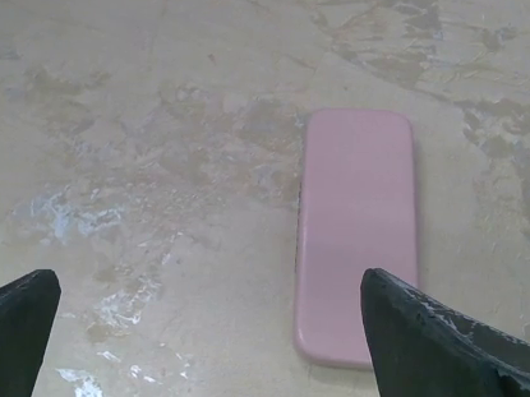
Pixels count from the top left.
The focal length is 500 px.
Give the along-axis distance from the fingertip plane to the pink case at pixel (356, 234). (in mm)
100
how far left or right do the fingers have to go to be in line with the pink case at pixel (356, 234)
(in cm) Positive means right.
+8.1
